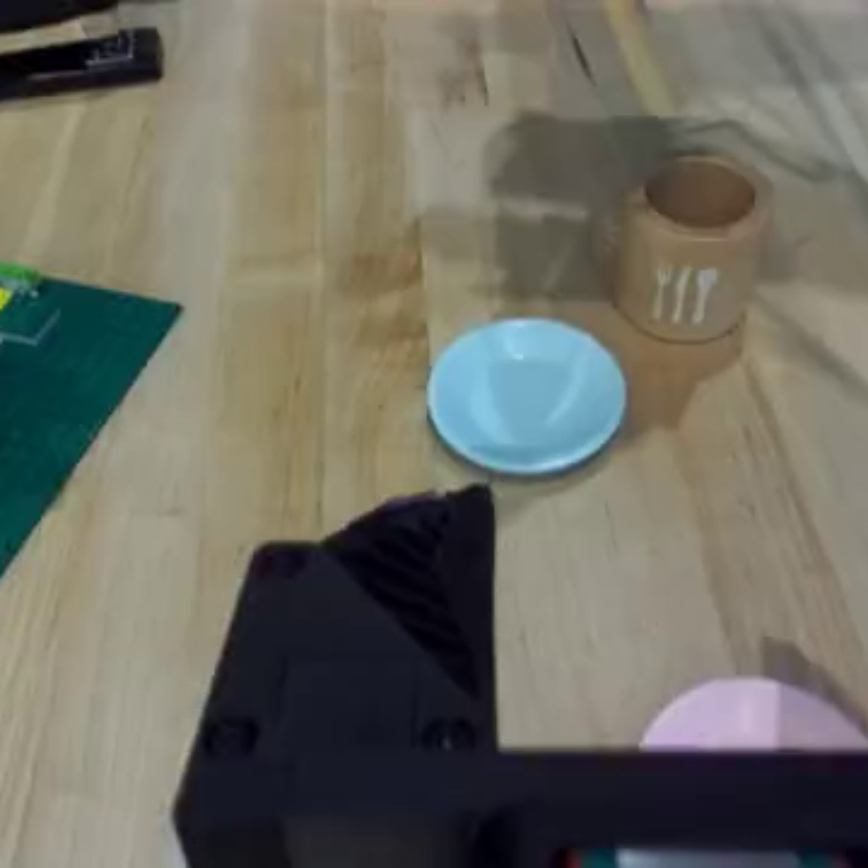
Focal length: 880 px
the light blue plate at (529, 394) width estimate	8.0 cm.
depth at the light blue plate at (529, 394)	36.0 cm.
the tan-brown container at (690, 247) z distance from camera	33.9 cm.
